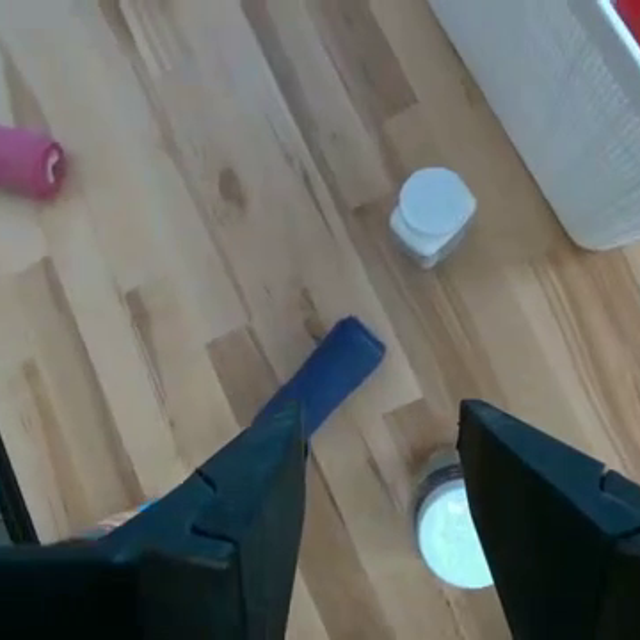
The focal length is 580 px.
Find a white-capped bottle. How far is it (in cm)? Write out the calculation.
Position in the image: (434, 212)
Edges: (402, 243), (463, 181)
Span in pixels = √((463 − 402)² + (243 − 181)²) = 87 px
Actual span ≈ 5.2 cm
Distance = focal length × actual span / span in pixels = 580 × 5.2 / 87 = 34.7 cm
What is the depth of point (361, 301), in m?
0.418
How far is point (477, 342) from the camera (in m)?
0.404
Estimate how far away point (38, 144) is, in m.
0.435
